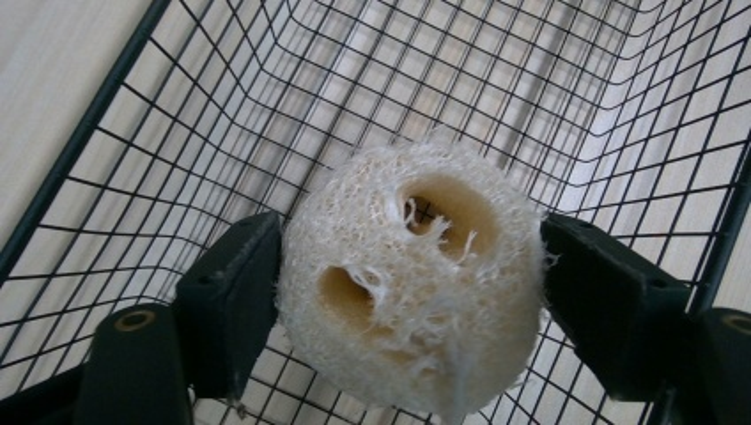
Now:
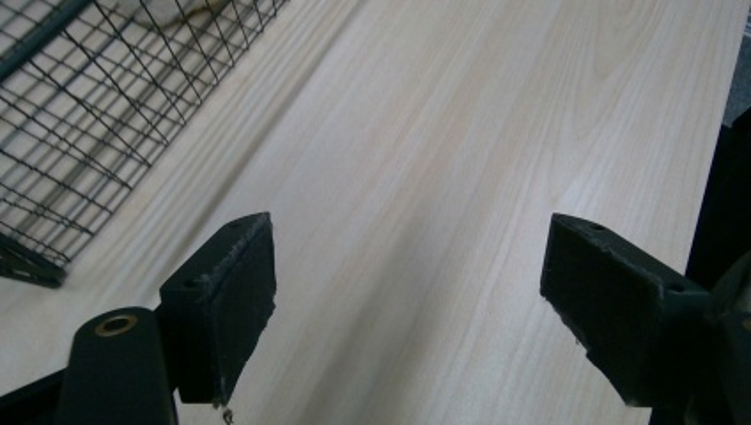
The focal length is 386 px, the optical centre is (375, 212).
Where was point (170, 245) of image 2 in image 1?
out of view
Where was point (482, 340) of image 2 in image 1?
out of view
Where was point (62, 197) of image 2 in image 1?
out of view
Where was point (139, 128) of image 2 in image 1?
out of view
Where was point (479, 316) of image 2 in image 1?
out of view
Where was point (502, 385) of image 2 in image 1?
out of view
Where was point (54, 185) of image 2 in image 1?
out of view
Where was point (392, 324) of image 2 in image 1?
out of view
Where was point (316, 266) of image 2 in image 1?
out of view
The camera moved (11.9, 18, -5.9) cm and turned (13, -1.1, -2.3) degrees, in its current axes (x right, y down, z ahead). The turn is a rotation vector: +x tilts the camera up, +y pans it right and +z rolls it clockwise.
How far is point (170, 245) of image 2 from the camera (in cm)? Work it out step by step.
In image 1: out of view, so can't triangulate
Depth ≈ 17.1 cm
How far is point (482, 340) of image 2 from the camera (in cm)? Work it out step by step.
In image 1: out of view, so can't triangulate
Depth ≈ 16.6 cm
